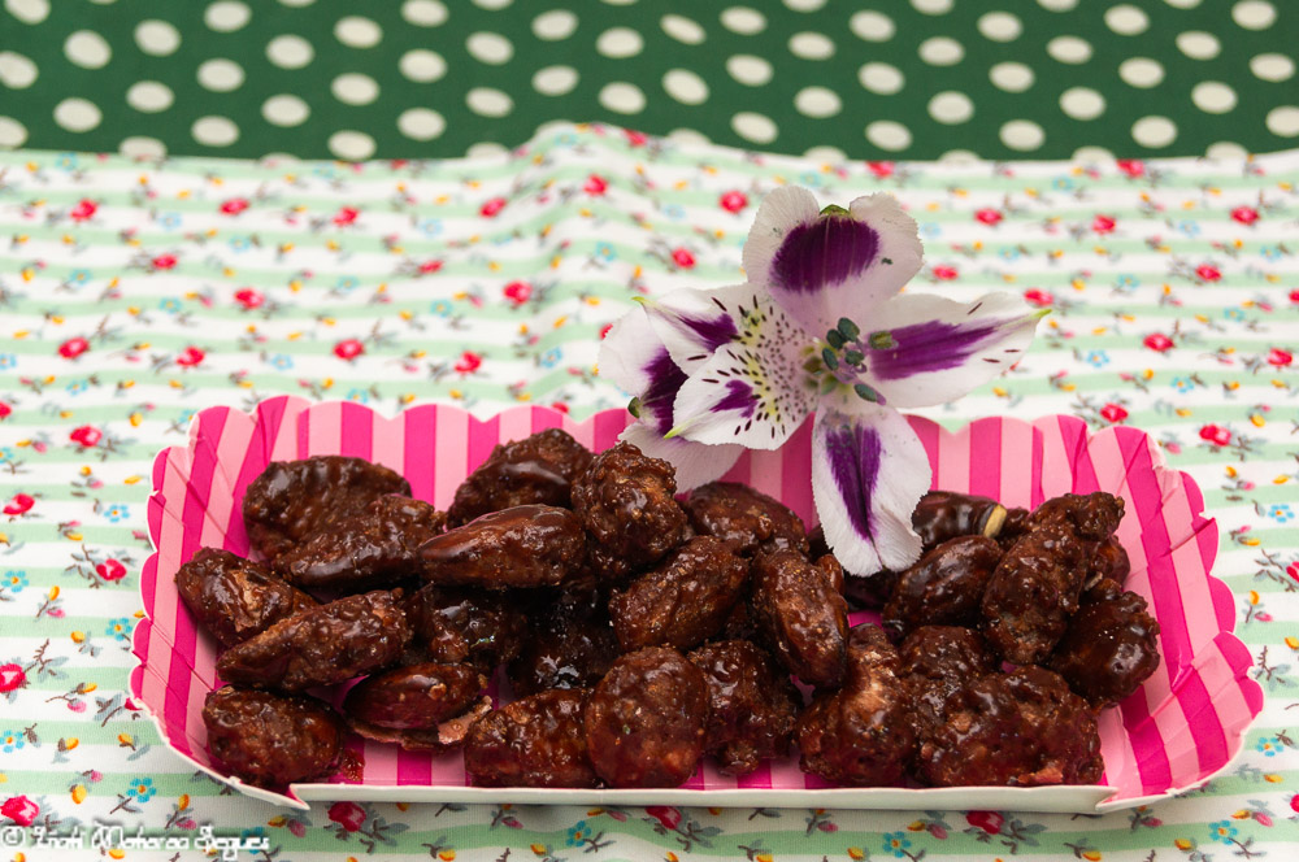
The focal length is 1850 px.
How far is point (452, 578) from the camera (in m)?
0.255
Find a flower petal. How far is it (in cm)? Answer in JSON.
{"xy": [945, 345], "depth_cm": 27.9}
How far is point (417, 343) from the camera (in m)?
0.344
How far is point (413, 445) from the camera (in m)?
0.300
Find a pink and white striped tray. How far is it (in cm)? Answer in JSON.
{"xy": [965, 460], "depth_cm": 29.6}
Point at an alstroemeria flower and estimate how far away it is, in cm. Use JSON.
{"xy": [815, 366], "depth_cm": 28.4}
